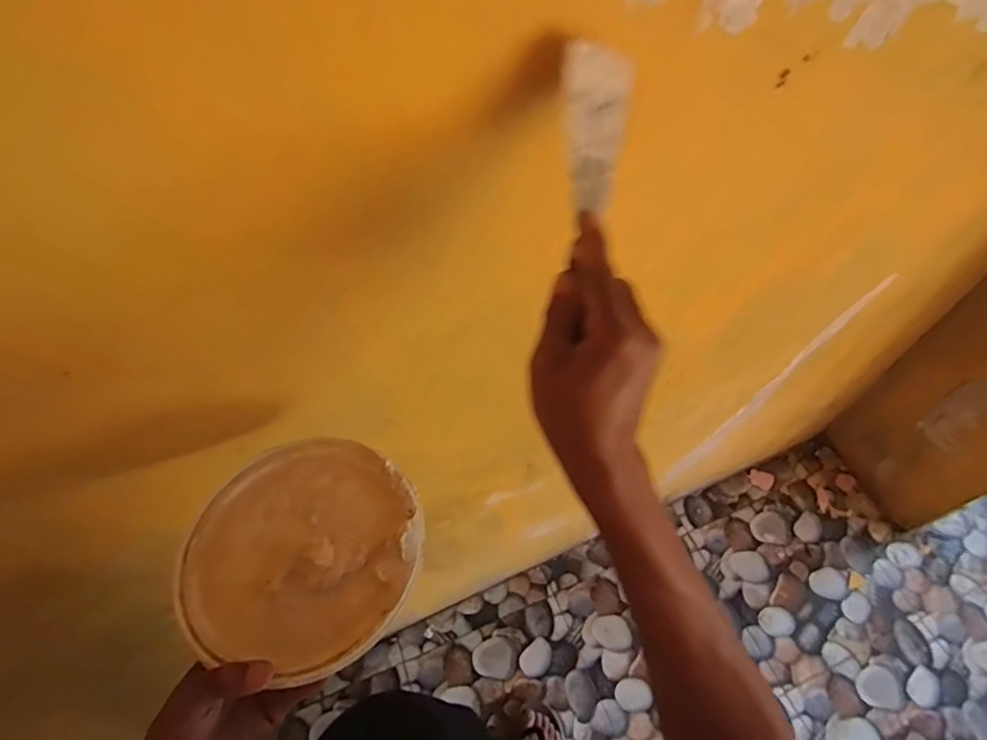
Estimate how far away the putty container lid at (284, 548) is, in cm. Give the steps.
Opposite edges: (297, 441), (295, 687)
True size ≈ 18.5 cm
Apparent size = √((297 − 295)² + (687 − 441)²) = 246 px
Focal length ≈ 550 px
Distance = focal length × true size / apparent size = 550 × 18.5 / 246 = 41.4 cm
